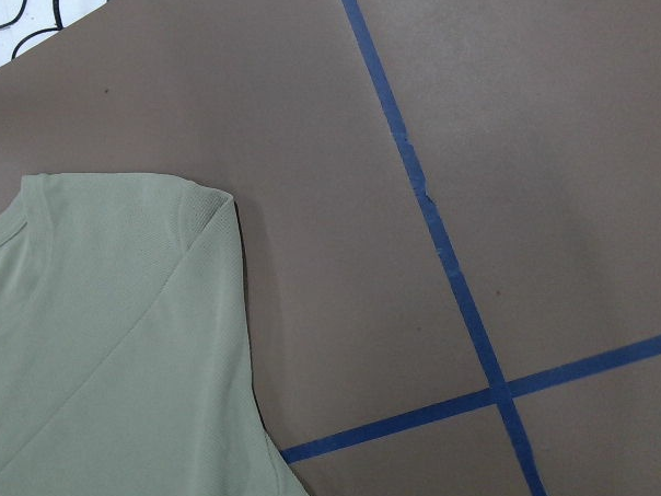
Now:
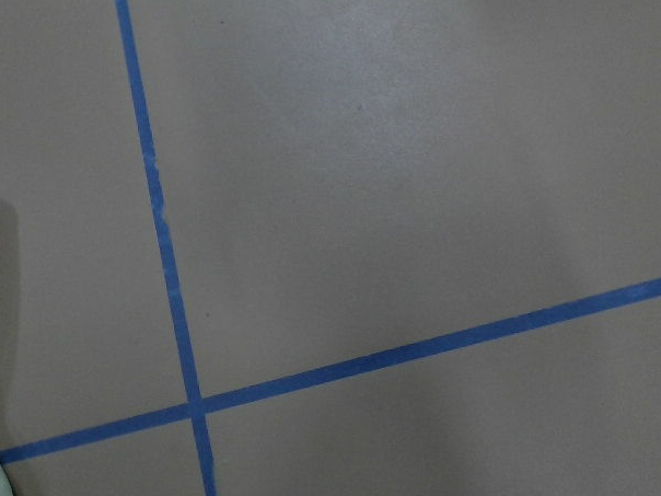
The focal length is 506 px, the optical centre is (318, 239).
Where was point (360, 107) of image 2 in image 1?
[648, 49]
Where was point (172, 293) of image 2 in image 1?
[451, 274]
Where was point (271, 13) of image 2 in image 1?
out of view
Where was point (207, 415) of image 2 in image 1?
[515, 399]
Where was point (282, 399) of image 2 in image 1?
[605, 376]
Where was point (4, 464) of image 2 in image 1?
[291, 464]
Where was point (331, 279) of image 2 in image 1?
[643, 241]
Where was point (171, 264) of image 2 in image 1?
[445, 243]
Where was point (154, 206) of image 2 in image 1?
[415, 184]
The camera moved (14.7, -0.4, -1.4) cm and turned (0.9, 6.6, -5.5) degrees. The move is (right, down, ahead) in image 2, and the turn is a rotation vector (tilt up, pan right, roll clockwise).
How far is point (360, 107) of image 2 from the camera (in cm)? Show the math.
In image 1: (648, 49)
Lens distortion: small
With the camera's turn undone = (648, 49) rotated by (-0.9, -6.6, 5.5) degrees = (584, 98)
Disparity in x = 584 − 360 = 224 px
Pixels from centre = 584 − 318 = 266 px
Depth = (focal length × move right − pixels from centre × move ahead) ÷ disparity = (506 × 14.7 − 266 × (-1.4)) ÷ 224 = (7438.2 − (-372.4)) ÷ 224 = 7810.6 ÷ 224 = 34.9 cm
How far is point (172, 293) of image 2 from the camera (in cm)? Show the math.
In image 1: (451, 274)
Lens distortion: small
With the camera's turn undone = (451, 274) rotated by (-0.9, -6.6, 5.5) degrees = (386, 291)
Disparity in x = 386 − 172 = 214 px
Pixels from centre = 386 − 318 = 68 px
Depth = (focal length × move right − pixels from centre × move ahead) ÷ disparity = (506 × 14.7 − 68 × (-1.4)) ÷ 214 = (7438.2 − (-95.2)) ÷ 214 = 7533.4 ÷ 214 = 35.2 cm
